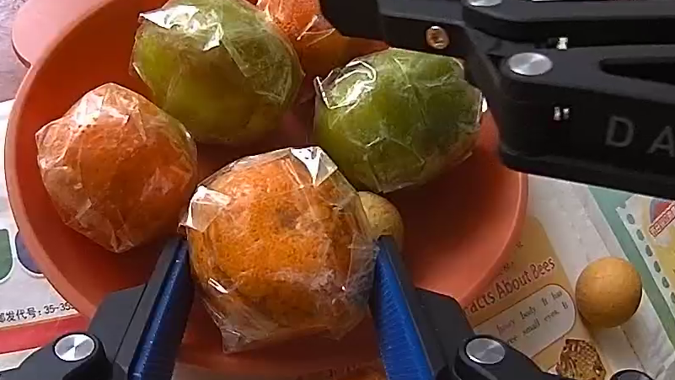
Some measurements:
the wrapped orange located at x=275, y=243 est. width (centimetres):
4.1
